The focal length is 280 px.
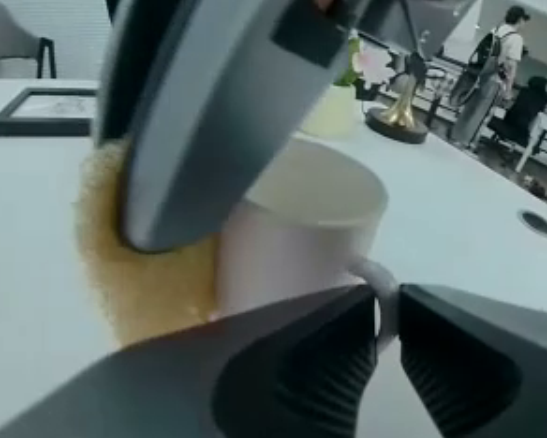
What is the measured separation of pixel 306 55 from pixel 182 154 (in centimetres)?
4.1

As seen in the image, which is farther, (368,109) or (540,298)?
(368,109)

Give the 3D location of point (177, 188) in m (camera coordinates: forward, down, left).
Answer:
(0.083, -0.008, 0.027)

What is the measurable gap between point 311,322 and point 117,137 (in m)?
0.099

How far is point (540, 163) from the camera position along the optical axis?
2.592m

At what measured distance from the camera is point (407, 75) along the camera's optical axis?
40.0 centimetres

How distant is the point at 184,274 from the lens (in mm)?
125

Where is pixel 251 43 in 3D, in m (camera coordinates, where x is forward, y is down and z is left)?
(0.058, -0.039, 0.007)

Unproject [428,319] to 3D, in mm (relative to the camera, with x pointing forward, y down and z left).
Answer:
(68, 29, -38)

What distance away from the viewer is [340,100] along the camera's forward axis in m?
0.373

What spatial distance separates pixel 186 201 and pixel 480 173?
1.609 ft

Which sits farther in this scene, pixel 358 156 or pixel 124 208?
pixel 358 156

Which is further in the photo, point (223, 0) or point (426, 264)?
point (426, 264)

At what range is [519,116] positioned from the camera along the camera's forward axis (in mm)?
2204

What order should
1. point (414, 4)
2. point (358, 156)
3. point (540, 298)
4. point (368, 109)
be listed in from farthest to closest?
point (368, 109)
point (358, 156)
point (540, 298)
point (414, 4)

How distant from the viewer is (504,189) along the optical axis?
0.358 metres

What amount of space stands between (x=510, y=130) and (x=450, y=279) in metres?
3.412

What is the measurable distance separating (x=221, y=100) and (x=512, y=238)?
0.345 metres

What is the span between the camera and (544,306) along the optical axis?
0.180 m

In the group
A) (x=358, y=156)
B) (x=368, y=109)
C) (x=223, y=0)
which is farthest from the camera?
(x=368, y=109)

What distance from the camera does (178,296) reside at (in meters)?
0.128

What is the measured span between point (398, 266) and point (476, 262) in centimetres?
8.6

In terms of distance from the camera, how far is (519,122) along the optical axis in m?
2.225
